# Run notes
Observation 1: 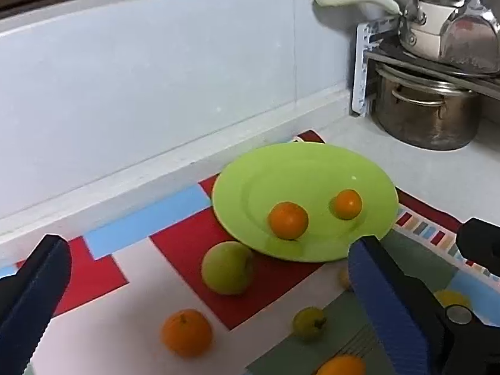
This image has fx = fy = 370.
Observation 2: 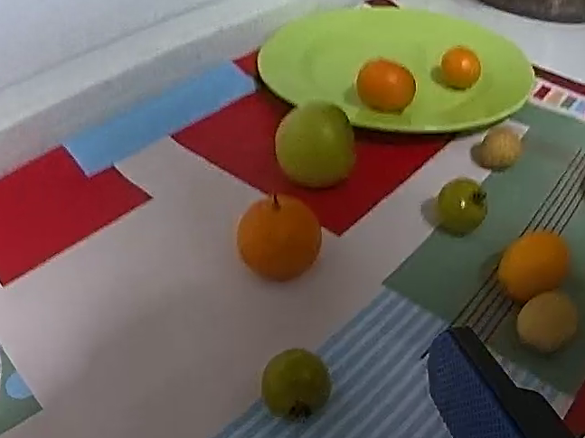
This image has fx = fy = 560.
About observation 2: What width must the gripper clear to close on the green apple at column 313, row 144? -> approximately 0.046 m
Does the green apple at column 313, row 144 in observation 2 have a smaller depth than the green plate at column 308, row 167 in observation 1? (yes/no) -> yes
